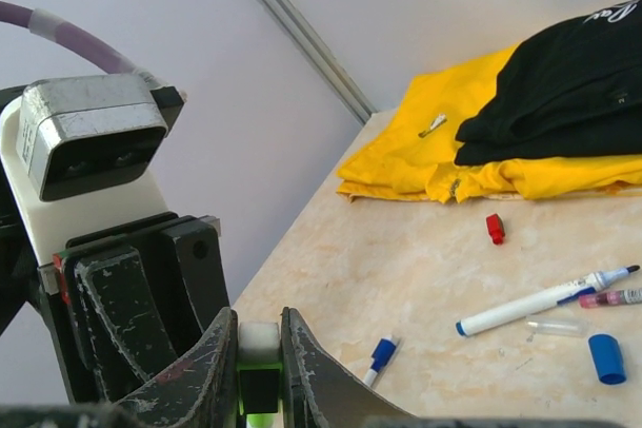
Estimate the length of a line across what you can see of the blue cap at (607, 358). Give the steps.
True size ≈ 3.2 cm
Endpoints: (601, 335), (614, 384)
Apparent size = √((614 − 601)² + (384 − 335)²) = 51 px
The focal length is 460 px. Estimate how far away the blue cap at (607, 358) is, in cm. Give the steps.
Depth = focal length × true size / apparent size = 460 × 3.2 / 51 = 28.9 cm
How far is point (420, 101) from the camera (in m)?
0.72
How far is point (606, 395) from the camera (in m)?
0.29
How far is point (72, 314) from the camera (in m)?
0.17
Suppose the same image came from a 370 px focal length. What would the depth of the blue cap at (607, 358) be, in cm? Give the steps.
Depth = focal length × true size / apparent size = 370 × 3.2 / 51 = 23.2 cm
